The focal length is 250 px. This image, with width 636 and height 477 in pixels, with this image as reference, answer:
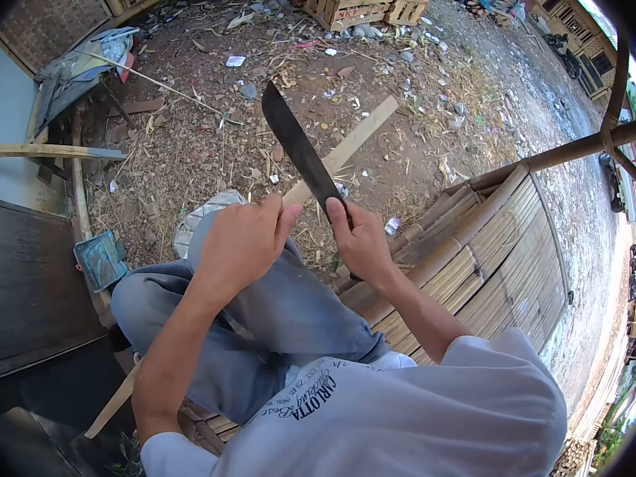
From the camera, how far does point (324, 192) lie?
0.288 metres

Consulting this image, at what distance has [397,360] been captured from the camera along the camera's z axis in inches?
16.27

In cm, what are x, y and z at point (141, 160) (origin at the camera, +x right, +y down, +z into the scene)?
(-102.2, -45.0, 109.4)

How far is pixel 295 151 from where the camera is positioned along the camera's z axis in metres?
0.262

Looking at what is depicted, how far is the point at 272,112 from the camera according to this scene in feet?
0.758

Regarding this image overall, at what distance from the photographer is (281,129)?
244 millimetres

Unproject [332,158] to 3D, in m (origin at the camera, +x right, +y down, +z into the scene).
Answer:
(0.018, -0.098, 0.291)

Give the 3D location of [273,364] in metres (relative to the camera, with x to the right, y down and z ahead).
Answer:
(-0.076, 0.220, 0.382)

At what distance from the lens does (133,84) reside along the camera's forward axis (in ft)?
3.669

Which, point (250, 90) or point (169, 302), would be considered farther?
point (250, 90)

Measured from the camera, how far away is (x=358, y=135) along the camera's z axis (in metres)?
0.300

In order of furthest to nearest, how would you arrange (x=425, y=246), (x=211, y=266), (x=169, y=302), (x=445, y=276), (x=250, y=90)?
1. (x=250, y=90)
2. (x=425, y=246)
3. (x=445, y=276)
4. (x=169, y=302)
5. (x=211, y=266)

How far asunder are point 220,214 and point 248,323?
0.153m

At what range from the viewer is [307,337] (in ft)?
1.023

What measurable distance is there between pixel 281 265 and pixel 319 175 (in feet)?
0.400

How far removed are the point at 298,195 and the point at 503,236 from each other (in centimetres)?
74.9

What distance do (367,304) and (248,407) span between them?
1.162 feet

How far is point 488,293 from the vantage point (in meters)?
0.622

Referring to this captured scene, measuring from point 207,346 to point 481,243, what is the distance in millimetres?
753

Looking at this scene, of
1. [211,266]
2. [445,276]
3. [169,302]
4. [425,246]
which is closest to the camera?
[211,266]

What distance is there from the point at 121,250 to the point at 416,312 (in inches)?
55.83
